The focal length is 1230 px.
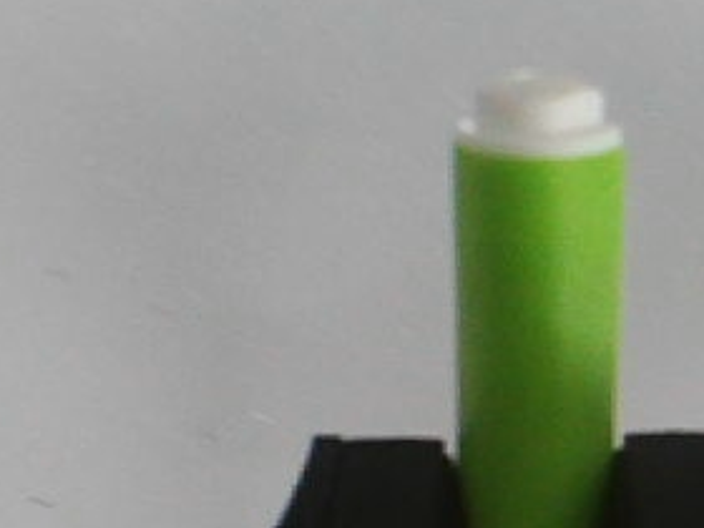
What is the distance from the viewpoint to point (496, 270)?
10.1 cm

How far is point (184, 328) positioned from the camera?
197 mm

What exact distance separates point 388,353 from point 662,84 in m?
0.058

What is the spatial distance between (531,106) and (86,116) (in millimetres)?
114

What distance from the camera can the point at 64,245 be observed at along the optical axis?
0.658ft

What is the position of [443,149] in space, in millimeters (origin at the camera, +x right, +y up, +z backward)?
(14, 17, -187)

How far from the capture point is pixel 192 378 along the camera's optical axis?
7.76 inches

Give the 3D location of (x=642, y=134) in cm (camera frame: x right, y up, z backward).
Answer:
(4.3, 1.9, -18.1)

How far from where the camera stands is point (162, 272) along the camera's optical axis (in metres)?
0.197

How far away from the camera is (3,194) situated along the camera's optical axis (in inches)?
7.97

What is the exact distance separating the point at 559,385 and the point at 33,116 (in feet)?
0.403

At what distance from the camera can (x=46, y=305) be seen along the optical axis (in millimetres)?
202

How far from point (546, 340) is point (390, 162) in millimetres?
91

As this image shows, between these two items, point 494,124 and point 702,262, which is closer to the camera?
point 494,124

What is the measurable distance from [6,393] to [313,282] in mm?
51

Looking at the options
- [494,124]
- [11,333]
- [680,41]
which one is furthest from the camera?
[11,333]

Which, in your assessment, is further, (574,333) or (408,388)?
(408,388)

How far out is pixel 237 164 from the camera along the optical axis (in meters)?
0.194

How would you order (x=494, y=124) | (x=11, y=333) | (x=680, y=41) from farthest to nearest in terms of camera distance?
1. (x=11, y=333)
2. (x=680, y=41)
3. (x=494, y=124)

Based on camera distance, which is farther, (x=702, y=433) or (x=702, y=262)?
(x=702, y=262)

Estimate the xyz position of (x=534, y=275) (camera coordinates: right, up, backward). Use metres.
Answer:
(0.015, -0.001, -0.100)

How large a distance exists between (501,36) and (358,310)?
47 mm

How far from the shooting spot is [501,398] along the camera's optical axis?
0.104 metres
